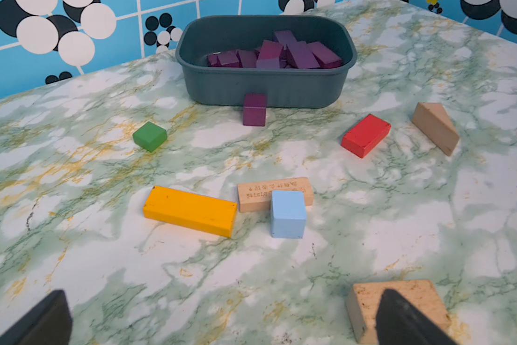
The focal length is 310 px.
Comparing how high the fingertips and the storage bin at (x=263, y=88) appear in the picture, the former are lower.
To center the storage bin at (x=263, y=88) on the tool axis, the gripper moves 2.4 in right and 2.2 in down.
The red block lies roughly 13.2 in from the fingertips.
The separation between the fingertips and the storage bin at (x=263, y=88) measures 13.4 in.
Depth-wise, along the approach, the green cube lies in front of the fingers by 11.1 in.
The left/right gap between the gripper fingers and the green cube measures 3.2 in left.
